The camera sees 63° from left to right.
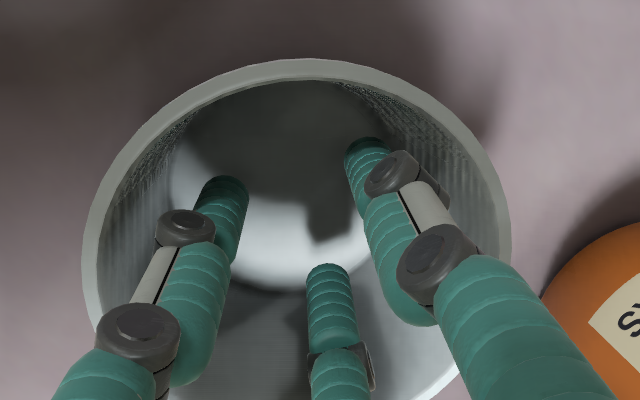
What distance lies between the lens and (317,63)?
123mm

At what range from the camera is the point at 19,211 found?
201mm

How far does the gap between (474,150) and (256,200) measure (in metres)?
0.100

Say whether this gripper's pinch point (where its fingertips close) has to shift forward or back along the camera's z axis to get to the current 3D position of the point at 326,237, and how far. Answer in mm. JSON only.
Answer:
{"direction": "forward", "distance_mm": 53}

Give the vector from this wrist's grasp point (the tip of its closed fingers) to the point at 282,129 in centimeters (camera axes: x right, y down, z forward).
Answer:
(-1.1, -3.7, 3.5)

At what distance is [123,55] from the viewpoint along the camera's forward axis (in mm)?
187

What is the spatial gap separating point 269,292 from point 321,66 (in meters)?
0.125

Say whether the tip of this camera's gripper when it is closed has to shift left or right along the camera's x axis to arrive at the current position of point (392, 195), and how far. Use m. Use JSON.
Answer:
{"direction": "right", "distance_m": 0.021}

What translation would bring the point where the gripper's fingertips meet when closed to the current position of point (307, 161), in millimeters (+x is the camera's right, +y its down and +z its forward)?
(-1, -25, 40)

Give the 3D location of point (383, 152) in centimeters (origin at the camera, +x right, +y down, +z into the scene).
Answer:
(1.9, -1.4, 15.3)

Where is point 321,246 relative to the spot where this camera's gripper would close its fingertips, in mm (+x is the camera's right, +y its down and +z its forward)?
(4, 9, 54)

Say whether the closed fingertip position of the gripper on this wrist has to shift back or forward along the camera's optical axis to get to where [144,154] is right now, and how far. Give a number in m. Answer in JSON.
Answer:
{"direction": "back", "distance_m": 0.042}

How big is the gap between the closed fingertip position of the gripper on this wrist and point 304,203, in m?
0.047

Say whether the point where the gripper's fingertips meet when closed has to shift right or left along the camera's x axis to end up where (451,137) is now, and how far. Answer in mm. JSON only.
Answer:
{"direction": "right", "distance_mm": 37}

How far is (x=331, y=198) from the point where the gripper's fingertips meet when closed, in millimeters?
49

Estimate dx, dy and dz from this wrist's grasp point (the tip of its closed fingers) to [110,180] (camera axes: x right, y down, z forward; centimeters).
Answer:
(-4.6, -1.5, -4.1)

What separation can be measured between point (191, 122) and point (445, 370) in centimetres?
12.3

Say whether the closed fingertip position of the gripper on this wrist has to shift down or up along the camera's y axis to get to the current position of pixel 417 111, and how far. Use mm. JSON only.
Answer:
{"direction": "up", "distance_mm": 33}

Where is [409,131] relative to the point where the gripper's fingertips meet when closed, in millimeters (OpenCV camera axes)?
(33, -33, 6)

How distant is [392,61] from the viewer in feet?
0.656
